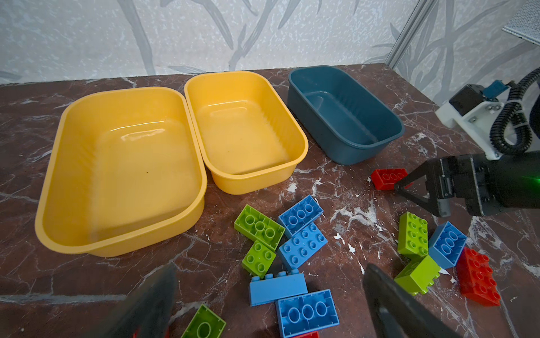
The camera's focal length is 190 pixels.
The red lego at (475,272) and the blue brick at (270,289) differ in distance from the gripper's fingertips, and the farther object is the red lego.
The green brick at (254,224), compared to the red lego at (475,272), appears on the left side in the image.
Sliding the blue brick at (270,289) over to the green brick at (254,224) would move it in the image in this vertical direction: up.
